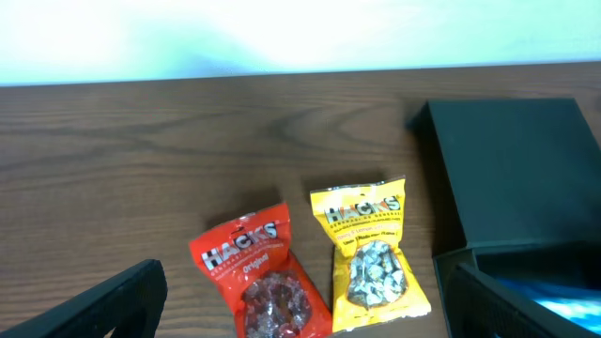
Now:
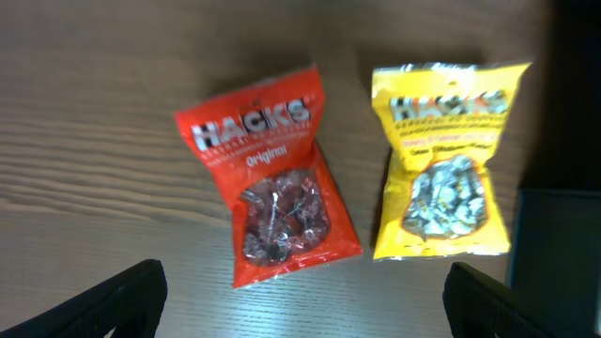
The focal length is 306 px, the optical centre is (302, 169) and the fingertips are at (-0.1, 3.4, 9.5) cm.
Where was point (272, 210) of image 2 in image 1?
[267, 305]
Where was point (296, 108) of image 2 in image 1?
[269, 227]
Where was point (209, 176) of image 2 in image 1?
[216, 288]
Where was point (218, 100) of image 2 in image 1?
[215, 231]
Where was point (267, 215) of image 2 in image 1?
[263, 309]
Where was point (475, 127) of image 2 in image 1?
[381, 220]
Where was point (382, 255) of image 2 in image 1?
[339, 329]
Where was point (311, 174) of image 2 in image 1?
[292, 274]
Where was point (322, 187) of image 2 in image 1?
[302, 284]
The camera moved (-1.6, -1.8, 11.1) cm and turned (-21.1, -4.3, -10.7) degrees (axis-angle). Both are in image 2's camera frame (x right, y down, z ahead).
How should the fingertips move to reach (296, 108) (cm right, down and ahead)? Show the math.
In image 1: (269, 227)
Lens distortion: small
Corrected for the turn = (269, 227) rotated by (21.1, 4.3, 10.7) degrees = (293, 109)
Parallax in x = 293 - 296 = -3 px, too small to triangulate
Depth ≈ 22.9 cm
Right of the camera = (x - centre x) · depth / focal length = (296 - 302) · 22.9 / 306 = -0.4 cm
Down from the camera = (y - centre y) · depth / focal length = (108 - 169) · 22.9 / 306 = -4.6 cm
Offset = (right, down, depth) - fingertips = (-0.4, -4.6, 22.9) - (-0.1, 3.4, 9.5) = (-0.3, -8.0, 13.4) cm
Between the fingers? no
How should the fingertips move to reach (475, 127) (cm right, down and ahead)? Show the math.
In image 1: (381, 220)
Lens distortion: small
Corrected for the turn = (381, 220) rotated by (21.1, 4.3, 10.7) degrees = (405, 123)
Parallax in x = 405 - 475 = -70 px
Pixels from centre = 405 - 302 = 103 px
Depth = (focal length · move right - pixels from centre · move ahead) / parallax = (306 · (-1.6) - 103 · 11.1) / (-70) = (-489.6 - 1143.3) / (-70) = -1632.9 / (-70) = 23.3 cm
Right of the camera = (x - centre x) · depth / focal length = (475 - 302) · 23.3 / 306 = 13.2 cm
Down from the camera = (y - centre y) · depth / focal length = (127 - 169) · 23.3 / 306 = -3.2 cm
Offset = (right, down, depth) - fingertips = (13.2, -3.2, 23.3) - (-0.1, 3.4, 9.5) = (13.3, -6.6, 13.8) cm
Between the fingers? no
